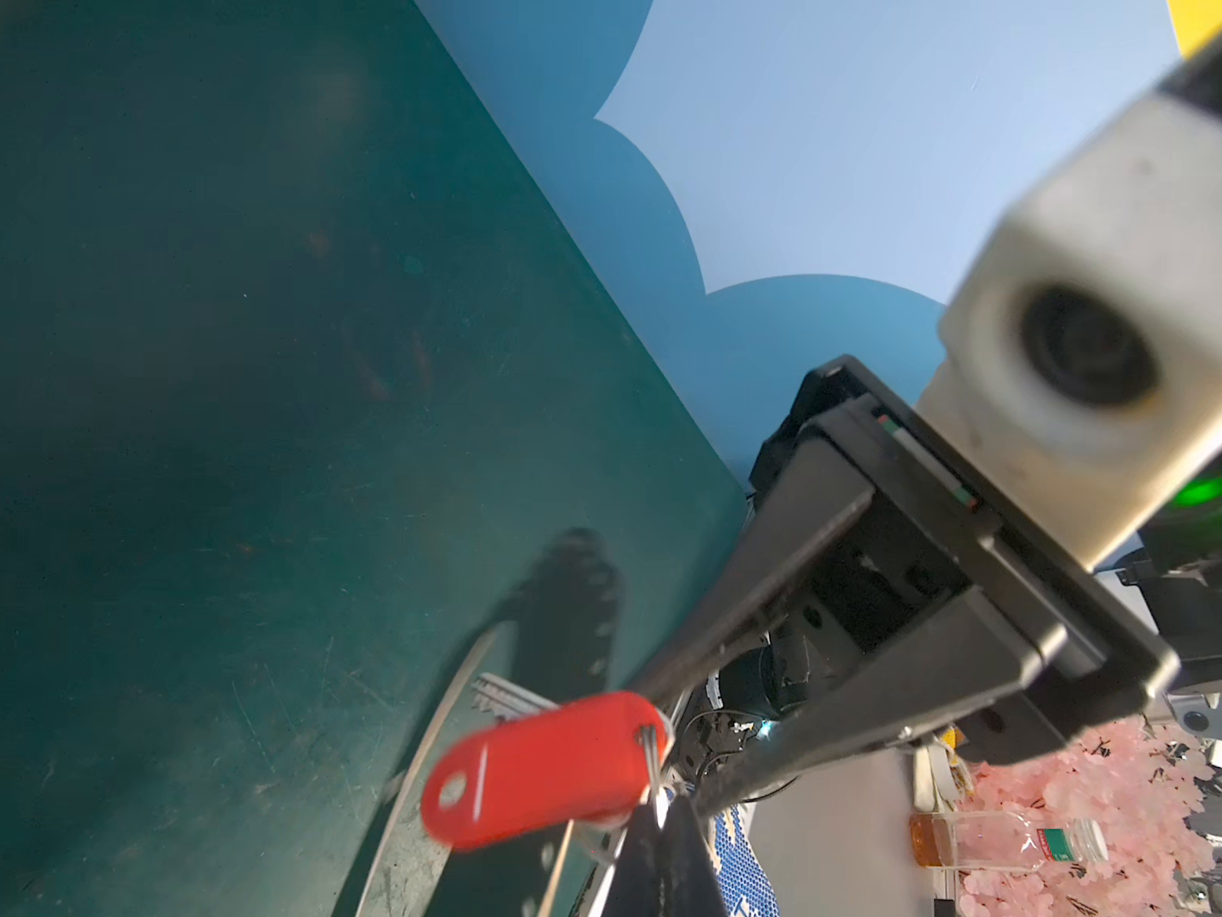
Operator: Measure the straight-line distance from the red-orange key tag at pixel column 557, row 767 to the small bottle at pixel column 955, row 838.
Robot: 0.828 m
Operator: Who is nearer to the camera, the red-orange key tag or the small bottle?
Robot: The nearer one is the red-orange key tag.
